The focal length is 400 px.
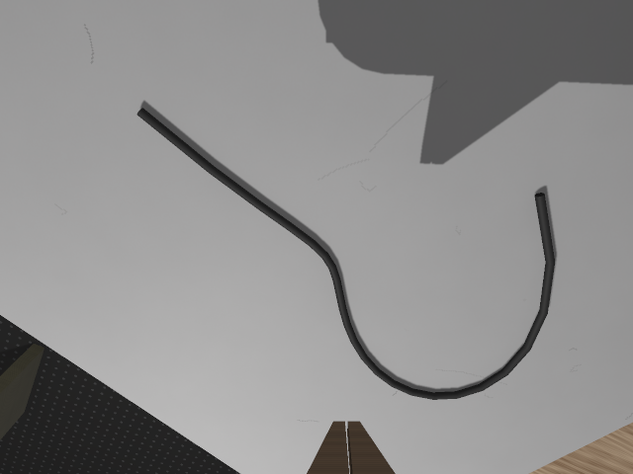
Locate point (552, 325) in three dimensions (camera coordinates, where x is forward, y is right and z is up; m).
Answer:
(0.210, 0.123, -0.046)

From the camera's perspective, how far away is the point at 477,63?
0.524ft

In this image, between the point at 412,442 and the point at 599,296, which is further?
the point at 412,442

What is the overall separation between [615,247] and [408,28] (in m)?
0.140

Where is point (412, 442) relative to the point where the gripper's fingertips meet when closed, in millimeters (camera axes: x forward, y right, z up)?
(116, 50, -65)

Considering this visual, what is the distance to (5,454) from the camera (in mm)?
1399

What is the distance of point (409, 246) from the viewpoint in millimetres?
194

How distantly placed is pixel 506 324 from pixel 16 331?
4.514 feet

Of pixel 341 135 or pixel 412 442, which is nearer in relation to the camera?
pixel 341 135

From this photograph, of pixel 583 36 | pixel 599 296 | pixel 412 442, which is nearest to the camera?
pixel 583 36

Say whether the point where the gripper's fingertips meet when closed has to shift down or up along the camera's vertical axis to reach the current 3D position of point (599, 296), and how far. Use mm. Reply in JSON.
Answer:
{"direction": "up", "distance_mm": 33}

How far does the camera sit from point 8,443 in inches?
54.11

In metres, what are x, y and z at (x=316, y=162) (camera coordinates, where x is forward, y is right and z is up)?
(0.179, 0.000, 0.033)

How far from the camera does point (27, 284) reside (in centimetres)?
21.3

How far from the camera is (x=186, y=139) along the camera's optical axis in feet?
0.581

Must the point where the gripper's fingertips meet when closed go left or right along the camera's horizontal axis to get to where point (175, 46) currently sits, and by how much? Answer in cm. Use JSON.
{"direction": "left", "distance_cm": 6.6}

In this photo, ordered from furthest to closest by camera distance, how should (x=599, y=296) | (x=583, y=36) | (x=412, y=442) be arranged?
(x=412, y=442) → (x=599, y=296) → (x=583, y=36)

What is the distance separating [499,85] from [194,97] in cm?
12.5

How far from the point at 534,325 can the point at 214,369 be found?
17.5 centimetres

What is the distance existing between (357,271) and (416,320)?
43mm

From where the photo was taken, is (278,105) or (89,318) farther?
(89,318)

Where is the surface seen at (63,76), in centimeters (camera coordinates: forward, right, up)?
(16.8, -10.5, 6.7)

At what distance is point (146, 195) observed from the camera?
0.189 metres

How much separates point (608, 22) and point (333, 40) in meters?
0.103

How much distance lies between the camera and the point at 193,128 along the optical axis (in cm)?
17.5

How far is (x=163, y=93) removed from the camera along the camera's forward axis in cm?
16.9

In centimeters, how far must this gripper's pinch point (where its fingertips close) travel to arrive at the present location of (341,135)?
11.4
